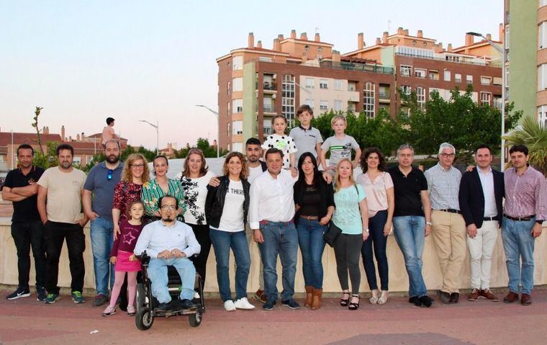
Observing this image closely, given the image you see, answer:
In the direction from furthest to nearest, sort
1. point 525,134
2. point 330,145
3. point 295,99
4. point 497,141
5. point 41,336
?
point 295,99, point 497,141, point 525,134, point 330,145, point 41,336

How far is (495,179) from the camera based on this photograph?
830cm

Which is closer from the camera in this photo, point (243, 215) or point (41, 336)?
point (41, 336)

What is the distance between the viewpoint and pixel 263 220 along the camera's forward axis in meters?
7.80

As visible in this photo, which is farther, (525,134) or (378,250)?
(525,134)

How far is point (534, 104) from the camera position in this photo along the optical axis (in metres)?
43.6

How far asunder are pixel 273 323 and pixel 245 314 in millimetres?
596

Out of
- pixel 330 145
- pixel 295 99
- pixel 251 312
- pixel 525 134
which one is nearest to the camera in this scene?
pixel 251 312

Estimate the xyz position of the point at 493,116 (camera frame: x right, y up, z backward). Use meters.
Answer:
(14.07, 3.59, -39.41)

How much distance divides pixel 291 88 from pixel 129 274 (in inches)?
2820

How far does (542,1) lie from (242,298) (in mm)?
40301

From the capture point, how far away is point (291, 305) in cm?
796

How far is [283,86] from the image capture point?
77.8 meters

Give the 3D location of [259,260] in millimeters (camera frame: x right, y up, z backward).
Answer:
(-196, -1227, -8602)

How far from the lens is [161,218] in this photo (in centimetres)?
748

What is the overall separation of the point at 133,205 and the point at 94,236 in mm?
944

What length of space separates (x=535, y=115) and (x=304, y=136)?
37.9 metres

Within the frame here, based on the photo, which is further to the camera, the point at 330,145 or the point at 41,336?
the point at 330,145

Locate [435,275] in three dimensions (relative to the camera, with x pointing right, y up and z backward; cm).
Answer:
(231, -147, -877)

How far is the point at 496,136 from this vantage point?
39312 mm

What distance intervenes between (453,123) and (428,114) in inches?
67.8

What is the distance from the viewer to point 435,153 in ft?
135

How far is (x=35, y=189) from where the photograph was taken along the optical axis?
821 cm
